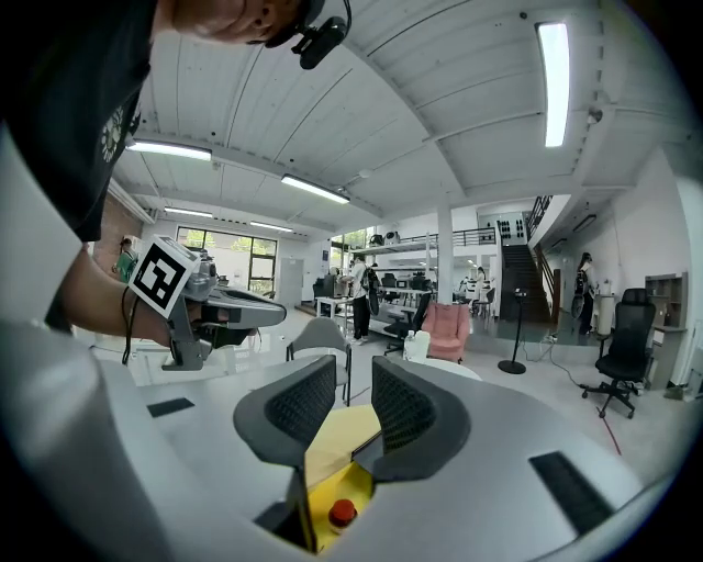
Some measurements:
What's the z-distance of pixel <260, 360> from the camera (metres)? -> 2.140 m
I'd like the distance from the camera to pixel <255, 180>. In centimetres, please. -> 263.0 cm
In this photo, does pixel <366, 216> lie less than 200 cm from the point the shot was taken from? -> no
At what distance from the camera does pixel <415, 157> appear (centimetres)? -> 196.3 cm
